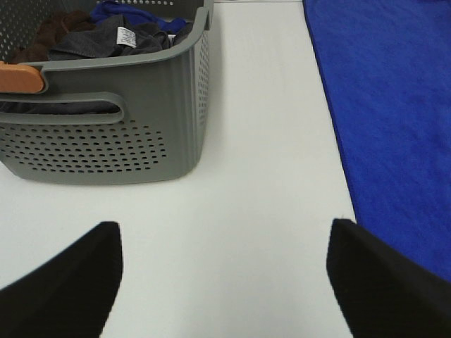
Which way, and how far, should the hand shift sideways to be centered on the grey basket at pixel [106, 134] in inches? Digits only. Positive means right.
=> -4.2
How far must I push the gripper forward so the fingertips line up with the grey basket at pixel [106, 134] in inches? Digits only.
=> 8.5
